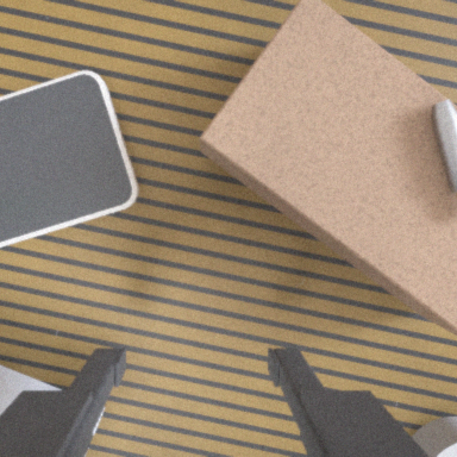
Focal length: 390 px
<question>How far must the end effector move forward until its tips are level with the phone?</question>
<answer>2.9 cm</answer>
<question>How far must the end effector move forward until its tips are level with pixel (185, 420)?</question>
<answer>3.7 cm</answer>
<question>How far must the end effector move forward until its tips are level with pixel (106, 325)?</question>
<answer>3.8 cm</answer>
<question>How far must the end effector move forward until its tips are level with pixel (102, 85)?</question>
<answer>2.9 cm</answer>
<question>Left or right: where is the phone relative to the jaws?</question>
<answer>left</answer>
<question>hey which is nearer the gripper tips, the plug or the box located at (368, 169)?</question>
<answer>the box</answer>
